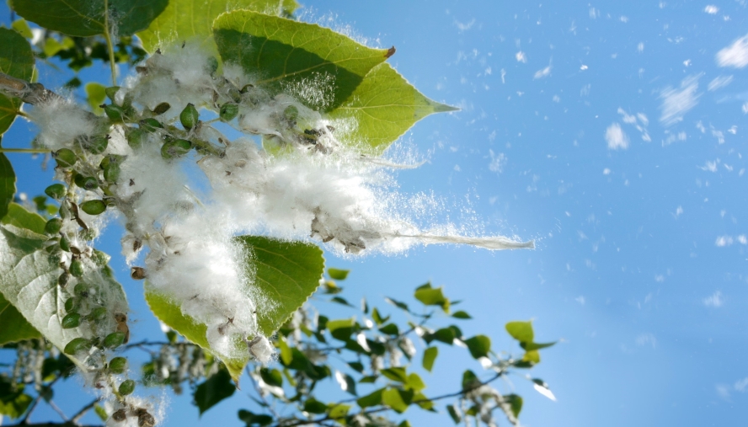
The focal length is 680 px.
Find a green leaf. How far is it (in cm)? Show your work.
Pixel: (296, 54)
Opposite edges: (213, 30), (365, 74)
Size in pixels = sqrt((365 - 213)^2 + (74 - 30)^2) = 158 px
Actual size: about 6.3 cm
Distance = focal length * actual size / size in pixels = 680 * 6.3 / 158 = 27.1 cm
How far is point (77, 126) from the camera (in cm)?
24.8
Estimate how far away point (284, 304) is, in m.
0.291
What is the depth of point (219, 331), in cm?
24.1
